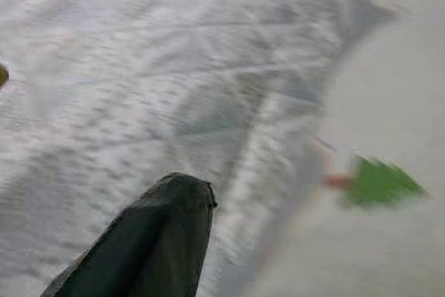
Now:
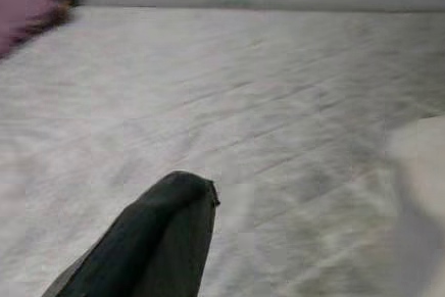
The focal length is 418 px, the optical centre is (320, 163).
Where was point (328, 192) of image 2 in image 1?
[291, 23]
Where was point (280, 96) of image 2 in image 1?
out of view
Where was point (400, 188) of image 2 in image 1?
[361, 0]
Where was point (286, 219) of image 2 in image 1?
[244, 29]
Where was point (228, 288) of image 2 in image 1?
[170, 57]
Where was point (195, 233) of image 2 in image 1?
on the gripper
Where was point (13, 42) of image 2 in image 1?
out of view
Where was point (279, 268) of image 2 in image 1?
[225, 58]
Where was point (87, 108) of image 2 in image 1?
out of view
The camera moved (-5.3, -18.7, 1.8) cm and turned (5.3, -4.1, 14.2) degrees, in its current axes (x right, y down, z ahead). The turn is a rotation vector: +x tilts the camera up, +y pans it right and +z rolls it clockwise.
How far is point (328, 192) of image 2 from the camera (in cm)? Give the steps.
Same point in image 1: (291, 23)
Lens distortion: small
Corrected for the turn = (291, 23) rotated by (-5.3, 4.1, -14.2) degrees = (293, 72)
Parallax in y = 72 - 192 = -120 px
Pixels from centre = 72 - 163 = -91 px
Depth = (focal length * move down - pixels from centre * move ahead) / parallax = (418 * (-18.7) - (-91) * 1.8) / (-120) = (-7816.6 - (-163.8)) / (-120) = -7652.8 / (-120) = 63.8 cm
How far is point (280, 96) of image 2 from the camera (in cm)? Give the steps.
Same point in image 1: out of view, so can't triangulate
Depth: about 86.7 cm
